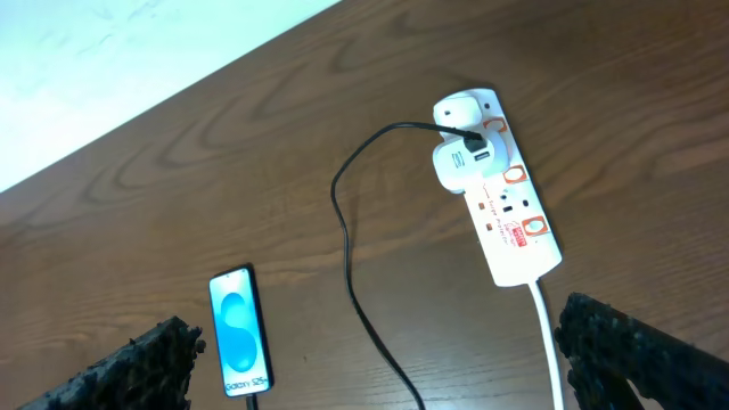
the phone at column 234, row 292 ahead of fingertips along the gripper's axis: 32.8cm
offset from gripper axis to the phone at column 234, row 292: Left by 17.3cm and down by 24.3cm
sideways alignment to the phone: Left by 17.3cm
